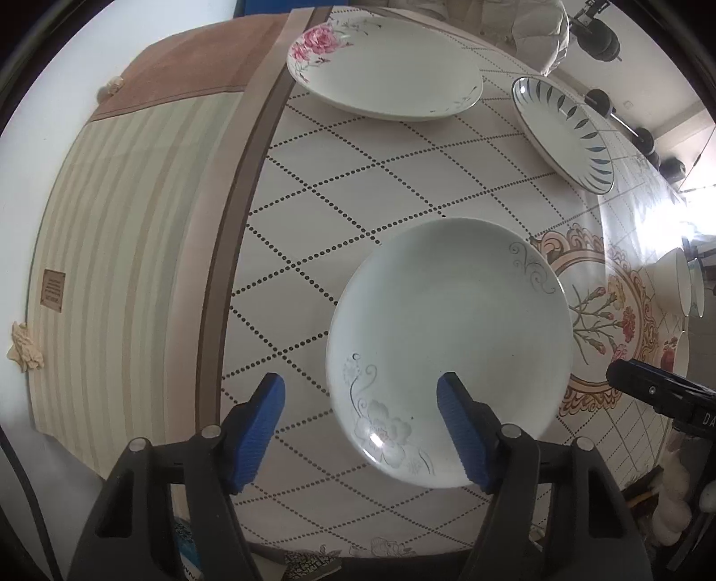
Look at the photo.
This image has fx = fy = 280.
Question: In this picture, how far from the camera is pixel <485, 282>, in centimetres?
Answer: approximately 14.1 cm

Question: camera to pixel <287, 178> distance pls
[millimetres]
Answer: approximately 136 mm

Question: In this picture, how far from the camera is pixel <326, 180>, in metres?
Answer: approximately 0.138 m

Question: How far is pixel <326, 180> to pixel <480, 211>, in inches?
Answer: approximately 3.6 in

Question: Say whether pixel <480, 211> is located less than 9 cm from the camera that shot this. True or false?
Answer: false

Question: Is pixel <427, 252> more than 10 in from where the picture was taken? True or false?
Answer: false

